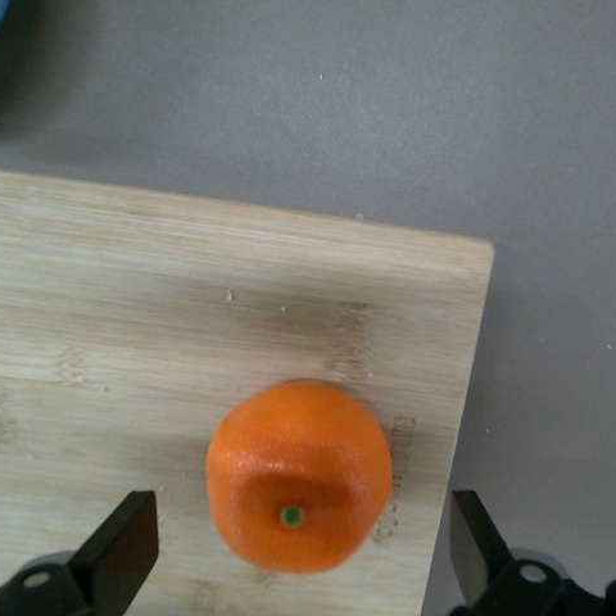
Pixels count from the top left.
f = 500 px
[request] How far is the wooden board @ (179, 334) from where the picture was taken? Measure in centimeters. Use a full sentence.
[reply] From the viewpoint of this photo, the wooden board @ (179, 334) is 21.9cm away.
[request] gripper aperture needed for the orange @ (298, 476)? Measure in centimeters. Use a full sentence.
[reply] The real width of the orange @ (298, 476) is roughly 7.0cm.
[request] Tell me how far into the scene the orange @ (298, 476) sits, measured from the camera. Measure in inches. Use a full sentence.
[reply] The distance from the camera to the orange @ (298, 476) is 6.8in.
